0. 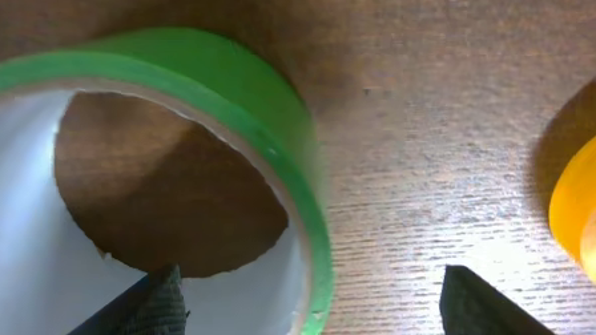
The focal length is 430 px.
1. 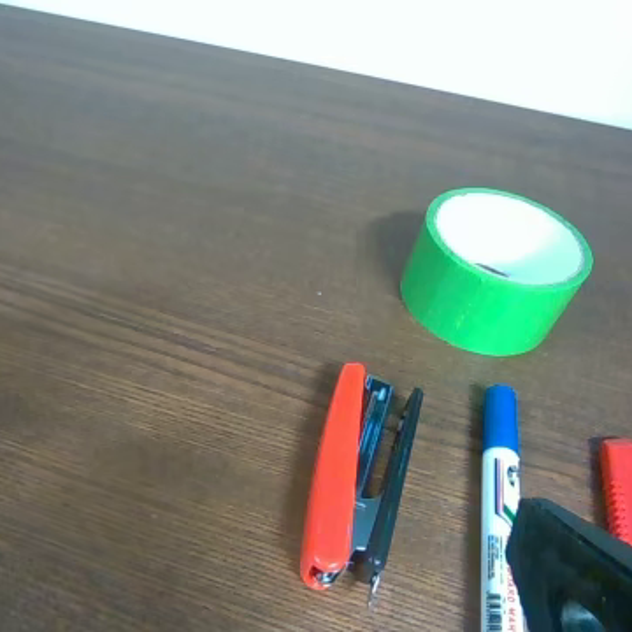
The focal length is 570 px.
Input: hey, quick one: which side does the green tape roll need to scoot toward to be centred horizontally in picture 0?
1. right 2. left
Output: 1.
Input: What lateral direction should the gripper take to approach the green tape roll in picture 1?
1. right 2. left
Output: 1.
